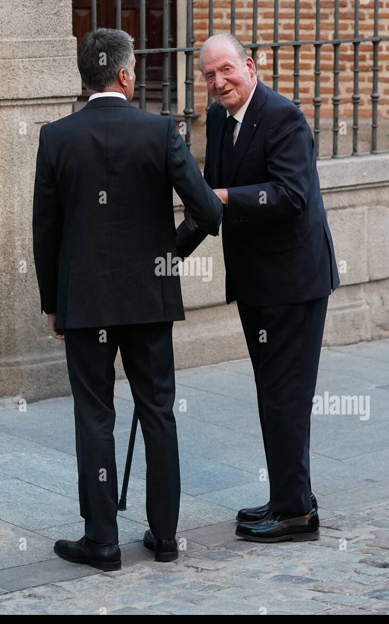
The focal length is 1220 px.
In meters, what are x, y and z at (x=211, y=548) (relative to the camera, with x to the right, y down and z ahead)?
(0.07, 0.94, 4.86)

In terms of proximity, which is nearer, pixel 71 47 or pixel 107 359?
pixel 107 359

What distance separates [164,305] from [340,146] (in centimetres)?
765

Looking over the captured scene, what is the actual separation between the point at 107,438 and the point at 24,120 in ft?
9.06

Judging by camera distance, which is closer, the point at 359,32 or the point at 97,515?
the point at 97,515

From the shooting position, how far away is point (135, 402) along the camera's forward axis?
4.65m

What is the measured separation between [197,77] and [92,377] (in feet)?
26.7

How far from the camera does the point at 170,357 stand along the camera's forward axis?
4.64 m

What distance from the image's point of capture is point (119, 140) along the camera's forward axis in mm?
4340

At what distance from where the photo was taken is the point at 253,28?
7.71 meters

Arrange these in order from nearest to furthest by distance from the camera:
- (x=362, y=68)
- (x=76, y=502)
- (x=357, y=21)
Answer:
(x=76, y=502) → (x=357, y=21) → (x=362, y=68)

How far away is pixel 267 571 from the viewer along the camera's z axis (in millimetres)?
4550

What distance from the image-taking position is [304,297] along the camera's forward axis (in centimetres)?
482

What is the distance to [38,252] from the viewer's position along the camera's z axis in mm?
4551

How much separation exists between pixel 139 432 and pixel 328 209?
262 cm

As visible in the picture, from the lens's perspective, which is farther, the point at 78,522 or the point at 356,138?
the point at 356,138

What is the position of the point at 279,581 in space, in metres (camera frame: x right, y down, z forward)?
(0.31, 0.97, 4.41)

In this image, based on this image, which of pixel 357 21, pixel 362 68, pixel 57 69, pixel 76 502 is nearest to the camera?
pixel 76 502

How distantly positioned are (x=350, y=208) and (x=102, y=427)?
4287 mm

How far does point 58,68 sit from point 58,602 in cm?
354

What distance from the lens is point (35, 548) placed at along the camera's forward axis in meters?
4.81

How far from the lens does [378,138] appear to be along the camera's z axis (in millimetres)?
12209
